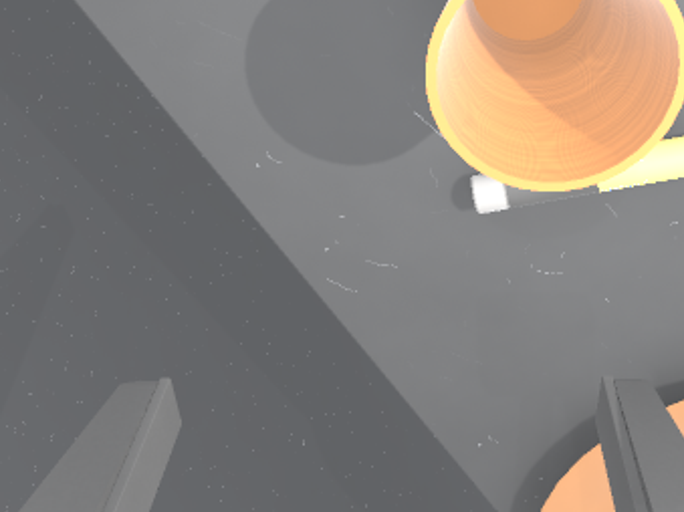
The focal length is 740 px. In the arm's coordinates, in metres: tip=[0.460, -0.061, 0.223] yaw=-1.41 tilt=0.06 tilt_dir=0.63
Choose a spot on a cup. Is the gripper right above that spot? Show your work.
Cup: at (555, 59)
Going straight down, the gripper lands at: (427, 68)
Error right in the picture: about 0.050 m
Error up in the picture: about 0.014 m
Picture right, in the arm's axes = (cos(yaw), sin(yaw)) = (cos(-1.41), sin(-1.41)) = (0.160, -0.987)
Picture up, in the arm's axes = (-sin(yaw), cos(yaw)) = (0.987, 0.160)
Move = error right * picture right + error up * picture up = 0.050 * (0.160, -0.987) + 0.014 * (0.987, 0.160) = (0.022, -0.047) m
New position = tip + move = (0.460, -0.061) + (0.022, -0.047) = (0.482, -0.108) m
Length of the move = sqrt(0.022^2 + (-0.047)^2) = 0.052 m
Lined up (within 0.02 m)? 0.052 >= 0.02, so no
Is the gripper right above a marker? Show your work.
Marker: at (656, 166)
Going straight down, the gripper lands at: (427, 68)
Error right in the picture: about 0.098 m
Error up in the picture: about -0.036 m
Picture right, in the arm's axes = (cos(yaw), sin(yaw)) = (cos(-1.41), sin(-1.41)) = (0.160, -0.987)
Picture up, in the arm's axes = (-sin(yaw), cos(yaw)) = (0.987, 0.160)
Move = error right * picture right + error up * picture up = 0.098 * (0.160, -0.987) + (-0.036) * (0.987, 0.160) = (-0.020, -0.102) m
New position = tip + move = (0.460, -0.061) + (-0.020, -0.102) = (0.440, -0.163) m
Length of the move = sqrt((-0.020)^2 + (-0.102)^2) = 0.104 m
Lined up (within 0.02 m)? 0.104 >= 0.02, so no
